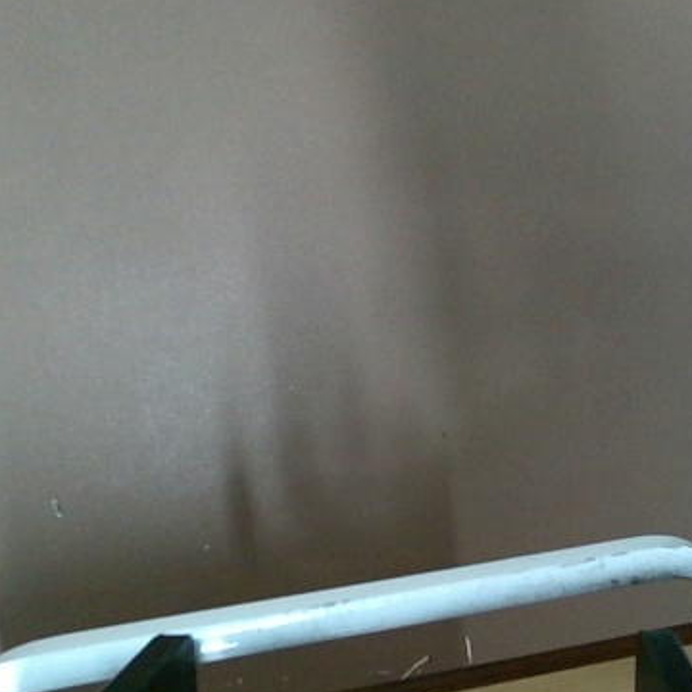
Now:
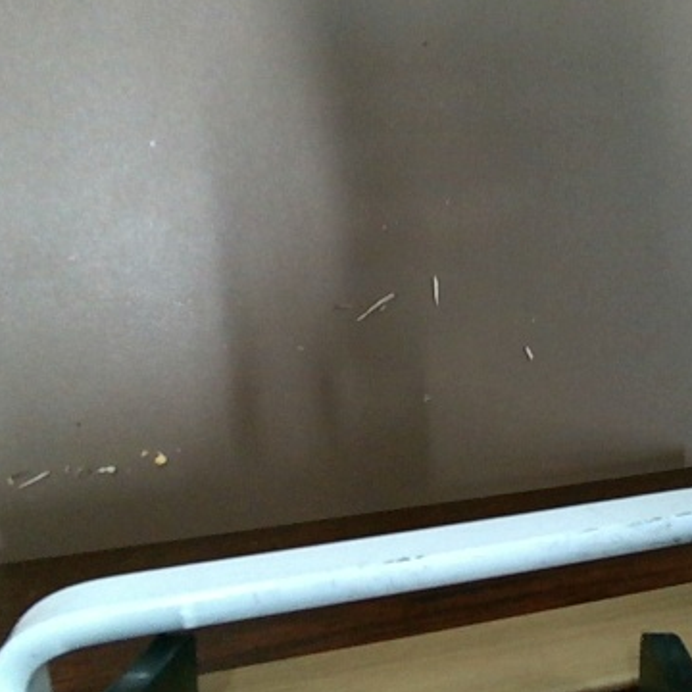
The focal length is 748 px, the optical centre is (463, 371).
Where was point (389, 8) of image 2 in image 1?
[413, 416]
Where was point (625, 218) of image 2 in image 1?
hidden
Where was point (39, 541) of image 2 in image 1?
out of view
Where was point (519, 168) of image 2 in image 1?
[543, 535]
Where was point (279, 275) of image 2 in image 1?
[325, 656]
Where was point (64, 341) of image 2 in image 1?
out of view
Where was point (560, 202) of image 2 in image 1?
hidden
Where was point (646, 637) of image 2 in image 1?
on the gripper
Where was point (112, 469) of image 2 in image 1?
out of view
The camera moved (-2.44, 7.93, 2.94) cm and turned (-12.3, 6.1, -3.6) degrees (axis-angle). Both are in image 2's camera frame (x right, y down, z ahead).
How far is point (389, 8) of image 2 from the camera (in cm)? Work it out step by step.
Match in image 1: (413, 416)
Lens distortion: small
Without the rotation = (413, 416) rotated by (12.3, -6.1, 3.6) degrees = (333, 248)
Disparity in y = 248 - 8 = 240 px
Pixels from centre = 248 - 371 = -123 px
Depth = (focal length * move down - pixels from centre * move ahead) / disparity = (748 * 7.93 - (-123) * 2.94) / 240 = (5931.64 - (-361.62)) / 240 = 6293.26 / 240 = 26.2 cm
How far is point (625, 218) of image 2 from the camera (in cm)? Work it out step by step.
Match in image 1: hidden, so can't triangulate
Estimated depth ~ 30.1 cm
